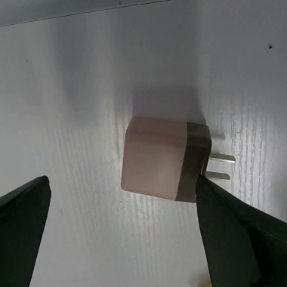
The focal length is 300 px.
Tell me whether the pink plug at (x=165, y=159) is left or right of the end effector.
I'd say right.
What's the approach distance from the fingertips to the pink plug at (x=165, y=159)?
1.3 cm forward.
